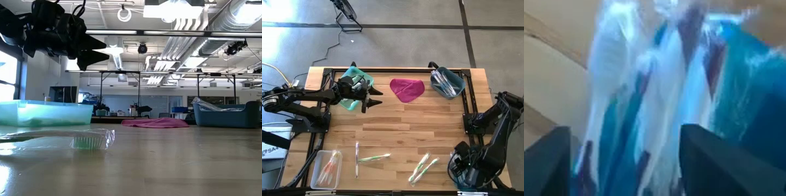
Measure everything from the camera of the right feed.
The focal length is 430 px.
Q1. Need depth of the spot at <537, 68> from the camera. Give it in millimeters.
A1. Close to 236 millimeters.

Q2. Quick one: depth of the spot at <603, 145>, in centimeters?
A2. The camera is 16.3 centimeters from the spot at <603, 145>.

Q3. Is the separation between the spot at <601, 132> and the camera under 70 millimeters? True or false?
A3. false

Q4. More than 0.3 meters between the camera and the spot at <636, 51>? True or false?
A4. false

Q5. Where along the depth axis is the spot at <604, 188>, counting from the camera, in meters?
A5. Roughly 0.168 meters from the viewpoint.

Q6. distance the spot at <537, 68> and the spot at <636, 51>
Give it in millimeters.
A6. About 104 millimeters.

